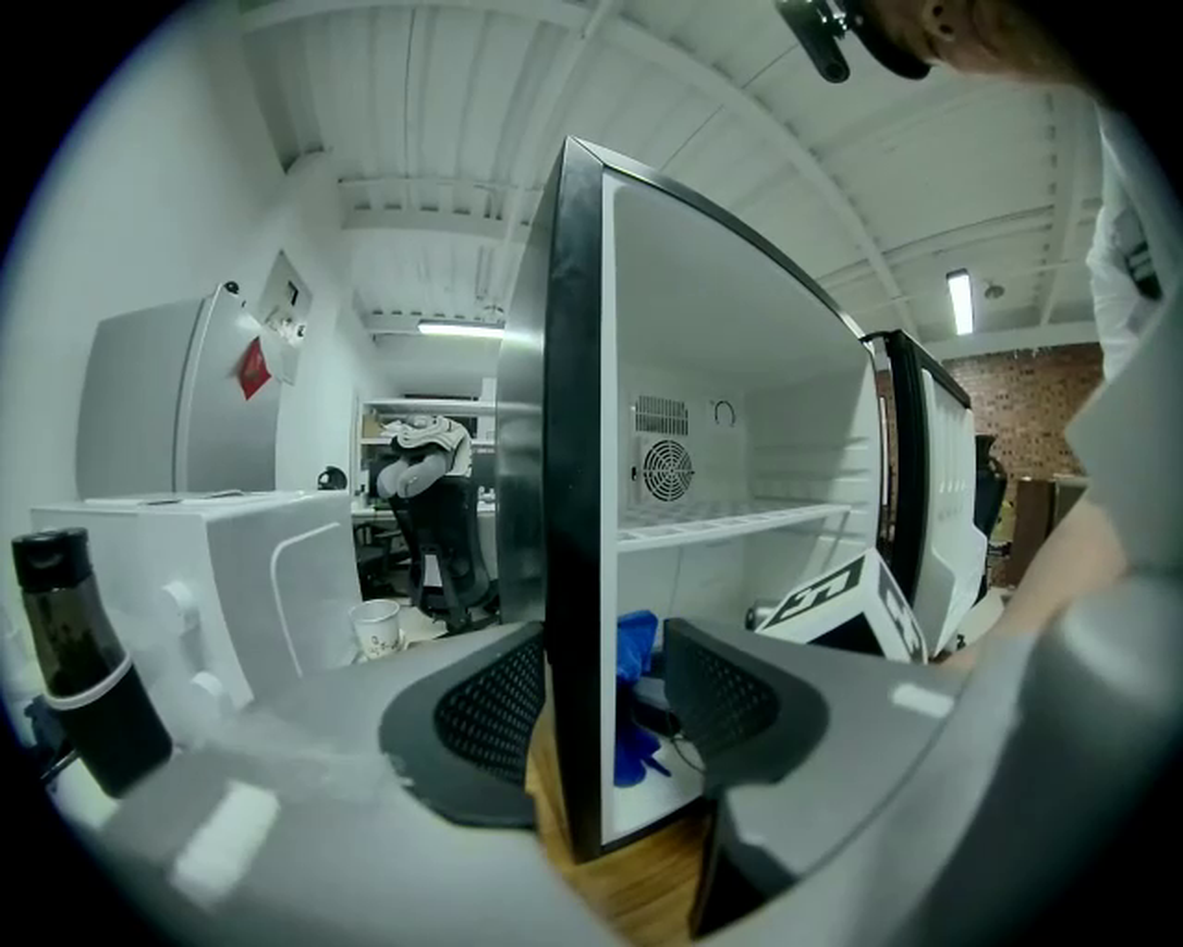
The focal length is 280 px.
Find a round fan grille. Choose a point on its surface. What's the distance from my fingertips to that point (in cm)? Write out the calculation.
Where the fingertips would meet: pixel (620, 610), depth: about 11.0 cm
Round fan grille: pixel (668, 468), depth: about 35.7 cm
Forward = object depth - fingertip depth = 35.7 - 11.0 = 24.7 cm
Right of the fingertips: about 7.8 cm
Down from the fingertips: about -7.1 cm
Total distance = sqrt(forward^2 + right^2 + down^2) = sqrt(24.7^2 + 7.8^2 + (-7.1)^2) = 26.9 cm
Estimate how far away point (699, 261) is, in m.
0.159
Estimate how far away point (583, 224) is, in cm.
9.5
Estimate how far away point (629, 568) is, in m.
0.355
